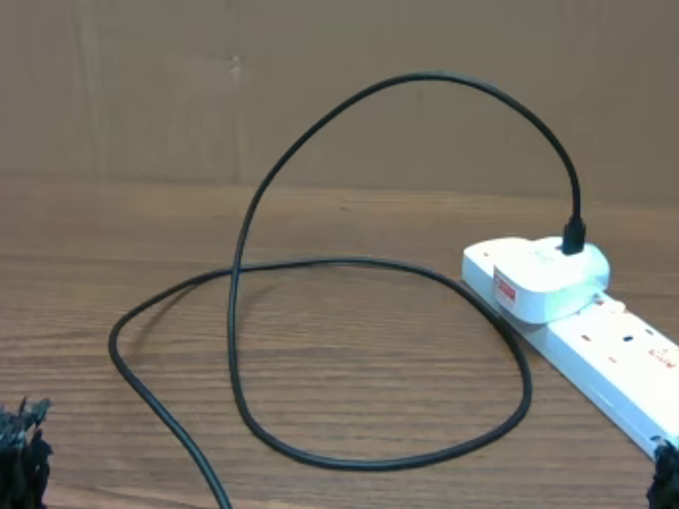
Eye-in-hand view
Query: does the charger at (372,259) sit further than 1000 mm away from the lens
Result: No
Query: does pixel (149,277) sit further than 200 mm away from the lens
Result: Yes
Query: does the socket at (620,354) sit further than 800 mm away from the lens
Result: No
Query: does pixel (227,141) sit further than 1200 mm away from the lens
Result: No
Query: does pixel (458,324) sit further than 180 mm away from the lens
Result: Yes
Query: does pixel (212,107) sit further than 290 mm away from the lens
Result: Yes
